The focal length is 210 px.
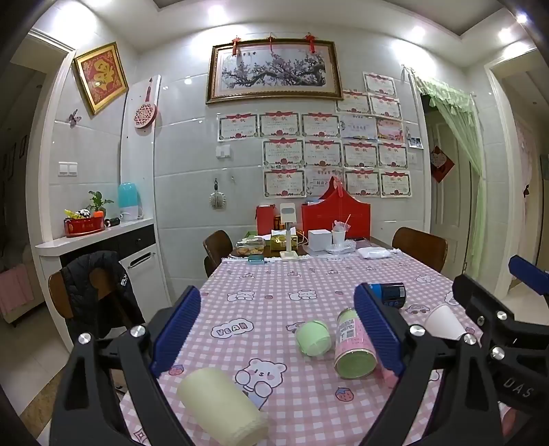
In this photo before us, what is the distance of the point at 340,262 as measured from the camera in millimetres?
819

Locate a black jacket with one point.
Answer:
(78,284)

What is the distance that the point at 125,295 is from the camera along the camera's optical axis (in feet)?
2.540

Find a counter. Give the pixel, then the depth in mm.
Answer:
(96, 236), 795 mm

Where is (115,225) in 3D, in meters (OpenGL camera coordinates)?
(-1.041, 0.027, -1.078)

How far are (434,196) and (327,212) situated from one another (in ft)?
5.646

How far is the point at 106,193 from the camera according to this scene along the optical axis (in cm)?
111.8

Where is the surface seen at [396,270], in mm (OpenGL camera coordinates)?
(439, -150, -674)

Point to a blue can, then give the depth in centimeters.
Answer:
(391, 294), 42.6 centimeters

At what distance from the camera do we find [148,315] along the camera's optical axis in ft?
3.918

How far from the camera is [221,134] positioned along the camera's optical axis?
51.52 inches

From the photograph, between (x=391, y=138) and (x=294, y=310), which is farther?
(x=391, y=138)

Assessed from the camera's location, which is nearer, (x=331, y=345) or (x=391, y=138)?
(x=331, y=345)

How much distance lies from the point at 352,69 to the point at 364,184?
924mm

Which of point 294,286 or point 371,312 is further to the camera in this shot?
point 294,286

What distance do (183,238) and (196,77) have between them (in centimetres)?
125.2

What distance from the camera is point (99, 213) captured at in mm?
899

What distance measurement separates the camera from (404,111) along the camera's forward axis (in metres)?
1.242

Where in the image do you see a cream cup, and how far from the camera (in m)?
(221, 401), 0.169 m

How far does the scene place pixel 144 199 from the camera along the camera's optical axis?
4.470 feet

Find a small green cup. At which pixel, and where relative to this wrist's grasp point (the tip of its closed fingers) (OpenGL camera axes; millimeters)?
(314, 338), offset (64, -148, -191)

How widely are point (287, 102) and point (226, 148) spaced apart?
20.84 inches
